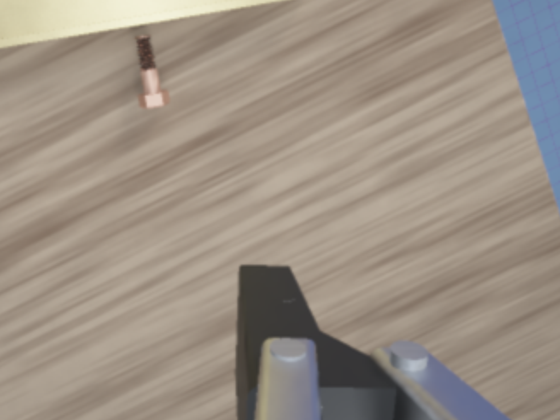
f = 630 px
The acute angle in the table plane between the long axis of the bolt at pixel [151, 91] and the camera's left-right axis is 83 deg.
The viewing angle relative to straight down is 22 deg.
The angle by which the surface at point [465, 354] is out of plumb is 90 deg.
